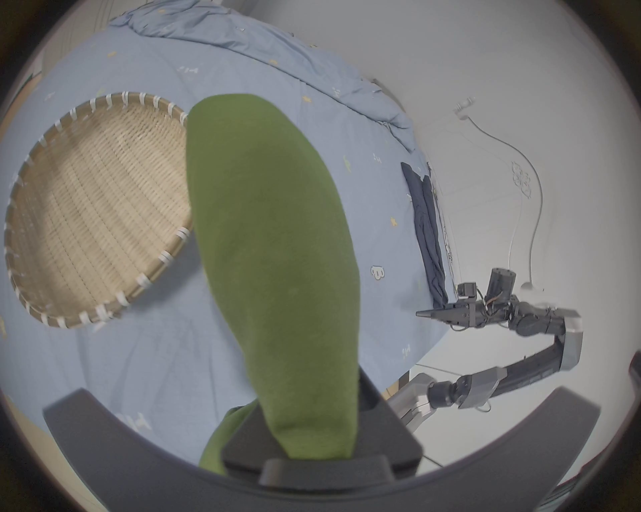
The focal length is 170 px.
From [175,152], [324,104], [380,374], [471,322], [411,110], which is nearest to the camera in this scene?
[175,152]

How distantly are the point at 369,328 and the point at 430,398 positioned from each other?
329 millimetres

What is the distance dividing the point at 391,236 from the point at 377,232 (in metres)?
0.07

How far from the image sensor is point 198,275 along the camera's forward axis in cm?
18.5

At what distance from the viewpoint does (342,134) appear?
0.45 m

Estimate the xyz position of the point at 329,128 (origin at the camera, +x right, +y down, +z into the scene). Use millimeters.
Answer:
(25, -355, 413)

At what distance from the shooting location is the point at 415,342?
46.8 centimetres

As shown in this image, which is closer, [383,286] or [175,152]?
[175,152]

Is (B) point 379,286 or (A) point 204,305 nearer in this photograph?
(A) point 204,305

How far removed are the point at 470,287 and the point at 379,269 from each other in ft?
0.70

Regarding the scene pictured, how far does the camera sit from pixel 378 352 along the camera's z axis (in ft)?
1.16

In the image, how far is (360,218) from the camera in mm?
405

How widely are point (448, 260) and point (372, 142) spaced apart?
0.76 m

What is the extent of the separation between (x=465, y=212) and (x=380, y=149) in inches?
27.26

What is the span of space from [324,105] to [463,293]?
2.089 feet

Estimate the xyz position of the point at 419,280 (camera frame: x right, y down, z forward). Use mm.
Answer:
(346, 87, 548)

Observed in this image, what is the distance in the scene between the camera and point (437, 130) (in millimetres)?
929

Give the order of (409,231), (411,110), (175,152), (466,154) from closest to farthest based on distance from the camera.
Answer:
(175,152), (409,231), (466,154), (411,110)

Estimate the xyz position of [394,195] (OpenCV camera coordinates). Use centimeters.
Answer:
(25.6, -21.1, 55.2)

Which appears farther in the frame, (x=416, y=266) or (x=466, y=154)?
(x=466, y=154)

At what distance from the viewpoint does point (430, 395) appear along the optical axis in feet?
1.17

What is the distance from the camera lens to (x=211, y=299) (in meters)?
0.19

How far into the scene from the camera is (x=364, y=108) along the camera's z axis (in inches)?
21.94
